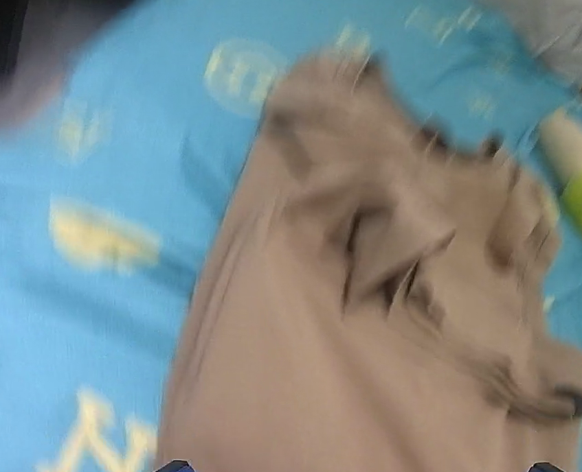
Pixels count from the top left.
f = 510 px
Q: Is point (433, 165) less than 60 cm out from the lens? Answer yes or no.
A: yes
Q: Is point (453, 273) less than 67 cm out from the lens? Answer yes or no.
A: yes
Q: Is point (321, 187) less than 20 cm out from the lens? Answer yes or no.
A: no
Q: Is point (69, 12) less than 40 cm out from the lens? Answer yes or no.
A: no
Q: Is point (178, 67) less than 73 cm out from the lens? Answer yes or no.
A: yes
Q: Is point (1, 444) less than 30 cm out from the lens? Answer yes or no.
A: yes
